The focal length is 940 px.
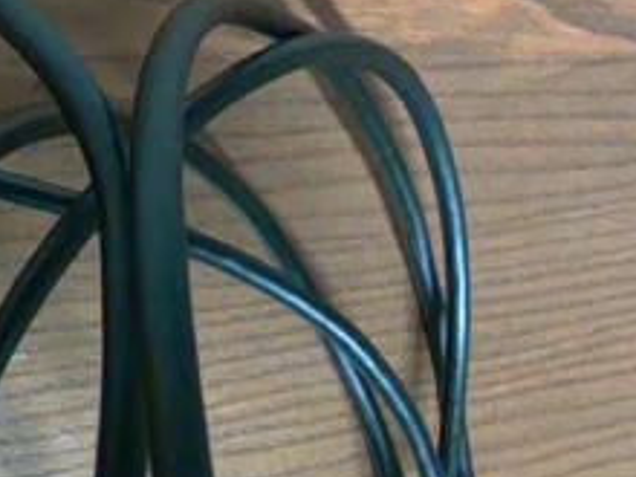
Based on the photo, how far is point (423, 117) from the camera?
7.85 inches

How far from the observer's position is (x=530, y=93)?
224 mm

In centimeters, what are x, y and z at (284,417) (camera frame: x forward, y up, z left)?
(18.9, -3.6, 0.7)

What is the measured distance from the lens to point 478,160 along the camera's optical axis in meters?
0.216

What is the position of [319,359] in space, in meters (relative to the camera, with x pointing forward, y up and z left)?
(0.194, -0.025, 0.000)

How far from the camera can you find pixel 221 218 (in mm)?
180

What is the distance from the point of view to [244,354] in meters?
0.183

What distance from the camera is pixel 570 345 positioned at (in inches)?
9.21

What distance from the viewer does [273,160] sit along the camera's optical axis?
18.6 cm

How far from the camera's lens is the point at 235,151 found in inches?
7.13

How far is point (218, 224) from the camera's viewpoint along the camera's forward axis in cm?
17.9
